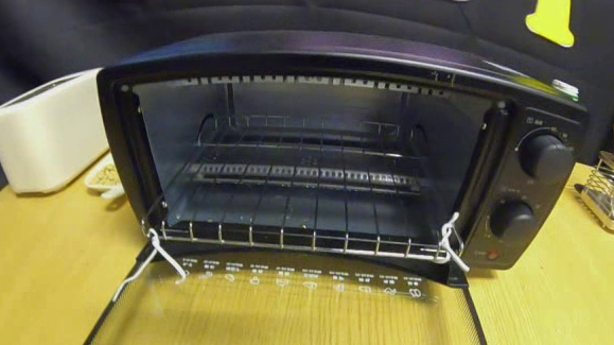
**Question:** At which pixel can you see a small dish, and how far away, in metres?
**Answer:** (104,178), 0.399 m

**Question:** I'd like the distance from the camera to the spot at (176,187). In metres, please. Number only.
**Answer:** 0.298

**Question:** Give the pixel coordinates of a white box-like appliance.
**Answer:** (46,134)

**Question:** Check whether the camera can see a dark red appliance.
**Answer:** Nope

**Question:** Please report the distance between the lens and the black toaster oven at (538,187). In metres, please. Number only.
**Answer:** 0.220

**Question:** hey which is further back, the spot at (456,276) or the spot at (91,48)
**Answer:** spot at (91,48)

